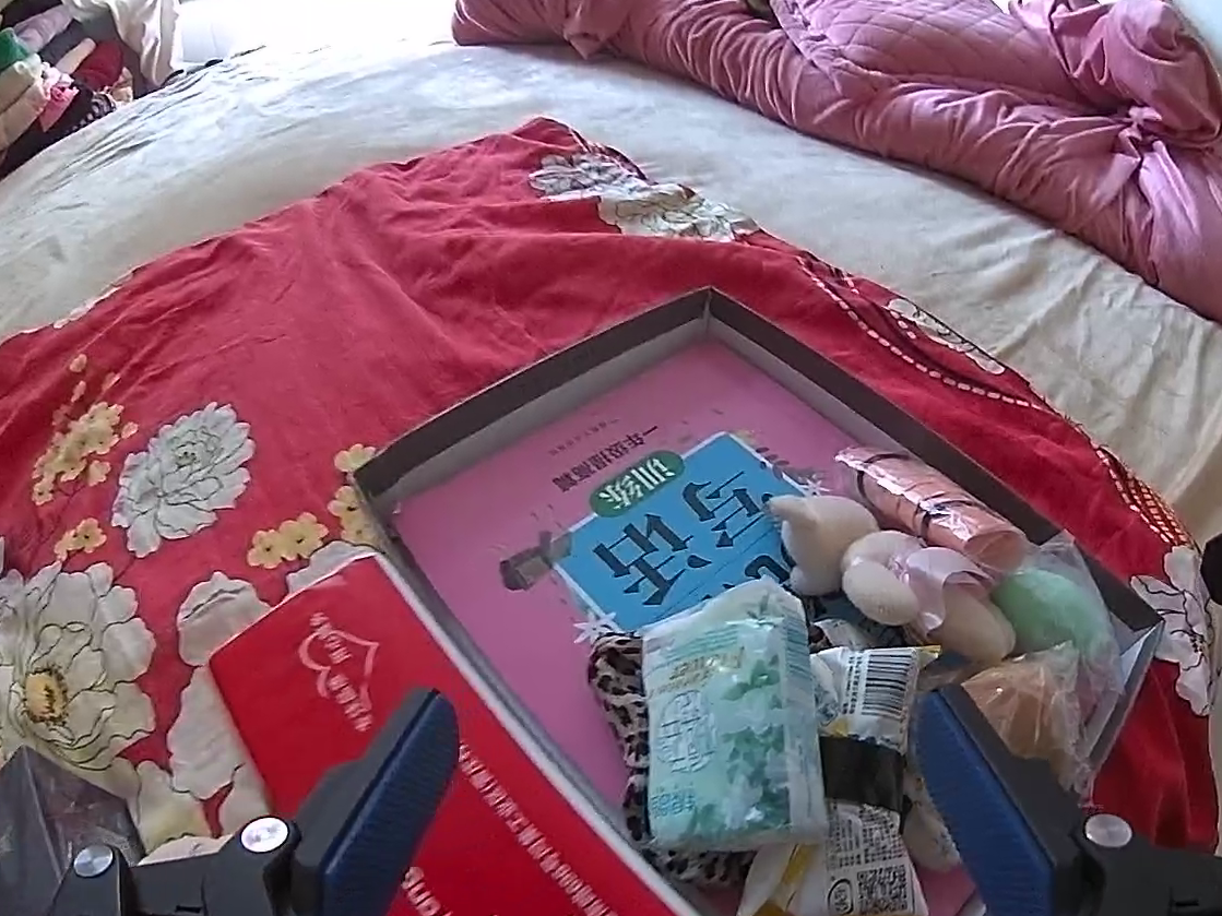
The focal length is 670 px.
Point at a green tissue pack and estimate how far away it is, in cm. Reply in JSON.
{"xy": [730, 723], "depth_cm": 18.1}
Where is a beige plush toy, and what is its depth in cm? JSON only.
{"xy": [863, 557], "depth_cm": 24.5}
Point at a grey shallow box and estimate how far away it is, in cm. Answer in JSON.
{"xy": [545, 385], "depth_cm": 32.9}
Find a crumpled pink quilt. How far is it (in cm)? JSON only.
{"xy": [914, 68], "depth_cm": 60.1}
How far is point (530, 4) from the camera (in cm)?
77.1
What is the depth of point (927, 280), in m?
0.456
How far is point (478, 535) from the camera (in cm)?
28.7
